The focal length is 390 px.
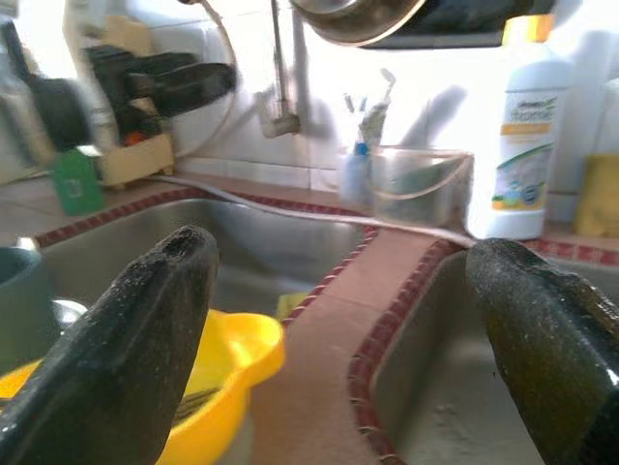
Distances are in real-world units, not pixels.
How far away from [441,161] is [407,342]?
0.670ft

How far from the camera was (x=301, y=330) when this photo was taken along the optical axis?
0.311m

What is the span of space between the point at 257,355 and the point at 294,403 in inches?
2.18

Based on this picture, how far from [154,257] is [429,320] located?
1.249 feet

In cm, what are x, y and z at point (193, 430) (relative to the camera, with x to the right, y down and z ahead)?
(-5.0, 8.7, 16.1)

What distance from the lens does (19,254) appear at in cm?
24.9

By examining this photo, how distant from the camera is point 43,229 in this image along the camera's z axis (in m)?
0.551

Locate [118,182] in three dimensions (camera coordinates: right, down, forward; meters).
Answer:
(-0.335, -0.071, 0.669)

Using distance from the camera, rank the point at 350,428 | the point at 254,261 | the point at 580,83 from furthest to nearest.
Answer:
the point at 254,261 > the point at 580,83 > the point at 350,428

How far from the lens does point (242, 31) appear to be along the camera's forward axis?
62.2 cm

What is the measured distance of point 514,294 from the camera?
0.257 ft

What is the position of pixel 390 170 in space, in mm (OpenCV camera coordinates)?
(91, -61, 452)

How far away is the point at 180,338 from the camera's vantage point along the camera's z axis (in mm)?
74

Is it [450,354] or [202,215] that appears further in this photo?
[202,215]

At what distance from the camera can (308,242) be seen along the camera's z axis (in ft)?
1.907

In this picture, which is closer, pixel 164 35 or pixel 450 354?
pixel 450 354

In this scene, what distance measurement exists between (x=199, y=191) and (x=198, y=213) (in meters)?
0.041

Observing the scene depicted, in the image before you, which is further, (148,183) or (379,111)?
(148,183)

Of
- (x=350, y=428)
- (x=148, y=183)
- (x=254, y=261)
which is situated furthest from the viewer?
(x=148, y=183)

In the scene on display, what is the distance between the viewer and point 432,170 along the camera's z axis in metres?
0.434

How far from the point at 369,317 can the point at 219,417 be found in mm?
178

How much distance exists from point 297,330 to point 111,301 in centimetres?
25.9

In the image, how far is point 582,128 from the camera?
43.6 cm
